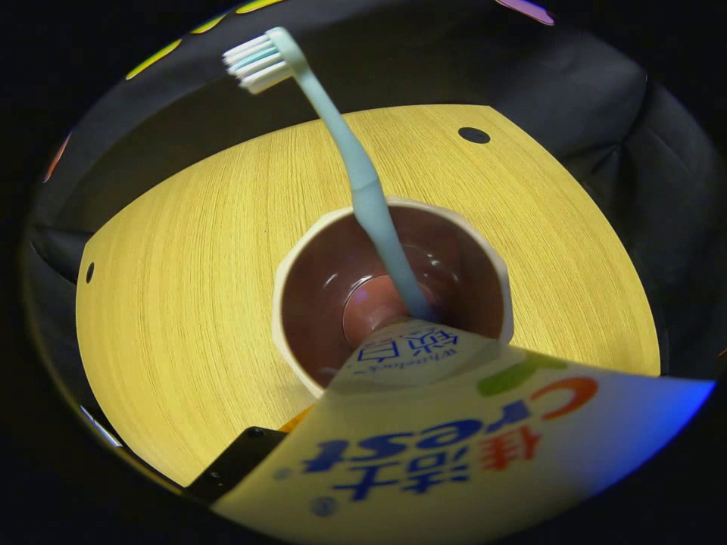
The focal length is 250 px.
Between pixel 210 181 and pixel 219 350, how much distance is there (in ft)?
1.19

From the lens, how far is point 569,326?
10.77 inches

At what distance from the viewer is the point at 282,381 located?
0.26m

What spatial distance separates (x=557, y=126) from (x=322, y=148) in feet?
1.63

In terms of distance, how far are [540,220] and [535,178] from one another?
0.12 metres

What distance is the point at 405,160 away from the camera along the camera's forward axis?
38.0 centimetres

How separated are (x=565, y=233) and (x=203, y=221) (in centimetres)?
69.2

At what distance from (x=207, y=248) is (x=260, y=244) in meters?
0.12

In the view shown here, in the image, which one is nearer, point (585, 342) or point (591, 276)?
point (585, 342)

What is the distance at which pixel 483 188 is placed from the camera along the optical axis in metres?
0.37

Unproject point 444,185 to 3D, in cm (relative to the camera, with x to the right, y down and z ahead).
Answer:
(13.2, -16.9, 37.0)

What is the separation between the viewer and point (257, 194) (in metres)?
0.38

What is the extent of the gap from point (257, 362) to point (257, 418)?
0.09 m

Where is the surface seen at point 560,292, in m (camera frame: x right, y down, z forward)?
(0.330, 0.037, 0.307)

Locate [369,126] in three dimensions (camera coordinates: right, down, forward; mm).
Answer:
(0, -329, 398)

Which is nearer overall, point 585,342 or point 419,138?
point 585,342

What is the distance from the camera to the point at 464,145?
0.38 m

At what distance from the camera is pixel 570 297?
301 millimetres

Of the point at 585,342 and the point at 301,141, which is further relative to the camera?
the point at 301,141

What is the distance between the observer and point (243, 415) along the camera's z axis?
228 mm

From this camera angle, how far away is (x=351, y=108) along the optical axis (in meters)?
0.40
